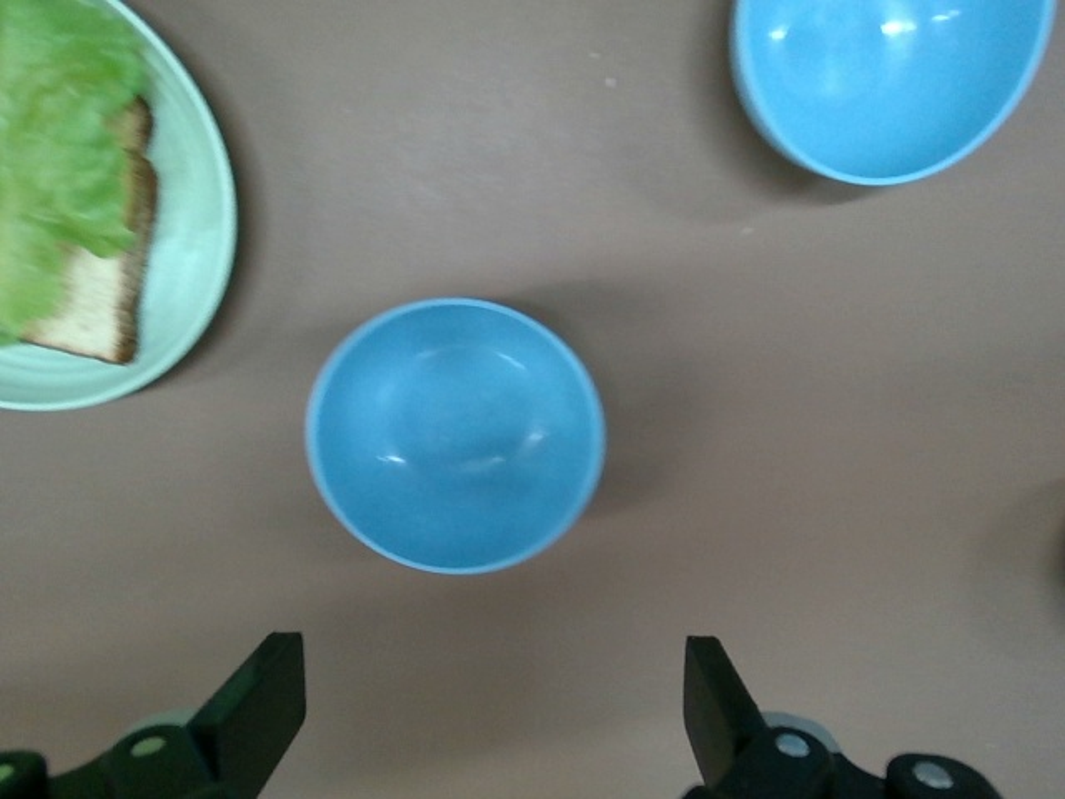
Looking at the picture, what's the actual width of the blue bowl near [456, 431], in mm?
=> The blue bowl near [456, 431]: about 138mm.
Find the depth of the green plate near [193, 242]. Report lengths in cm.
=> Around 31.0cm.
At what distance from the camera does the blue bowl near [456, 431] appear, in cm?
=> 33.9cm, roughly.
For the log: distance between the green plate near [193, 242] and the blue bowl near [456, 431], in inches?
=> Around 6.2in.
